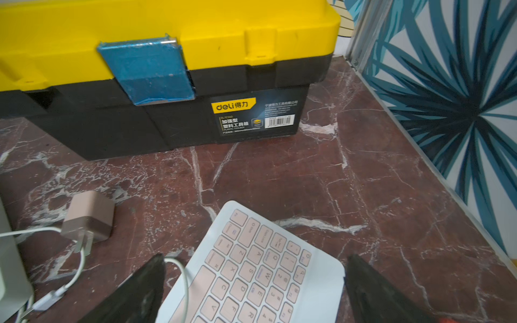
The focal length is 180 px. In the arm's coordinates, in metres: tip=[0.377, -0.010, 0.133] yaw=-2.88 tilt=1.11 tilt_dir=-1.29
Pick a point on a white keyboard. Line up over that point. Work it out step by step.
White keyboard: pixel (261, 277)
Where the gripper would land: (258, 284)
Gap right in the image ≈ 0.003 m
Gap up in the image ≈ 0.005 m
Image right, in the arm's axes = (cos(yaw), sin(yaw)) = (cos(-2.88), sin(-2.88)) = (-0.966, -0.259)
Image up, in the arm's axes = (-sin(yaw), cos(yaw)) = (0.259, -0.966)
Move = gap right × image right + gap up × image up = 0.003 × (-0.966, -0.259) + 0.005 × (0.259, -0.966) = (-0.002, -0.006) m
Goal = tip + move = (0.377, -0.010) + (-0.002, -0.006) = (0.375, -0.016) m
Length of the move = √((-0.002)² + (-0.006)²) = 0.006 m
Already lined up (within 0.02 m)? 0.006 < 0.02, so yes
